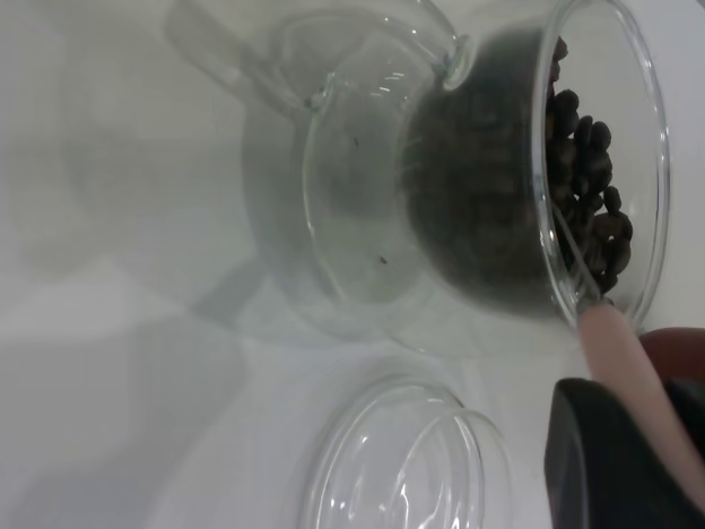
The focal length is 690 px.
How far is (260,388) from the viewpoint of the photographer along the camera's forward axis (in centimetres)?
18.7

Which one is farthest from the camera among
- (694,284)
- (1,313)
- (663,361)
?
(694,284)

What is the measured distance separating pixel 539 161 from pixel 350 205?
3.16 inches

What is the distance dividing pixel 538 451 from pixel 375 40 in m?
0.192

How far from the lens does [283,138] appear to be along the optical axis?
0.634 feet

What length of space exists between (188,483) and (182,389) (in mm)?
23

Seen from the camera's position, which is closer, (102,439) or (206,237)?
(102,439)

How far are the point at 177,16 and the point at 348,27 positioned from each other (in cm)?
6.1

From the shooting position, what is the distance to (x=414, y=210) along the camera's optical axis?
17.5cm

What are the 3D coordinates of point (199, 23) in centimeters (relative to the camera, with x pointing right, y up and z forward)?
(-3.8, 6.0, 17.4)

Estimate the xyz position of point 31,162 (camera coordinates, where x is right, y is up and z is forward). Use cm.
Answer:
(-6.5, 2.1, 14.3)

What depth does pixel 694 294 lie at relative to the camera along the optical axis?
1.576 feet

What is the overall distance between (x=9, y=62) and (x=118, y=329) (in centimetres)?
5.9

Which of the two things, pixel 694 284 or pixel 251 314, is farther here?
pixel 694 284

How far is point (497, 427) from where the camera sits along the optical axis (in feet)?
0.920

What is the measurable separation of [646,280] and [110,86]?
152 mm

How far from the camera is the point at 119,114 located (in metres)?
0.158

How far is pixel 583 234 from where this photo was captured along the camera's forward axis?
0.185 meters

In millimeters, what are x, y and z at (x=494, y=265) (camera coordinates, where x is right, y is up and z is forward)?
(32, 0, 157)

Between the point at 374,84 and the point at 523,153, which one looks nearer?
the point at 523,153

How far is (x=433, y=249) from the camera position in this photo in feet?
0.565

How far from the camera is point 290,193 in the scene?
0.195 meters

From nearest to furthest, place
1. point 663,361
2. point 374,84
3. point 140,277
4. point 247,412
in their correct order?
1. point 140,277
2. point 247,412
3. point 374,84
4. point 663,361
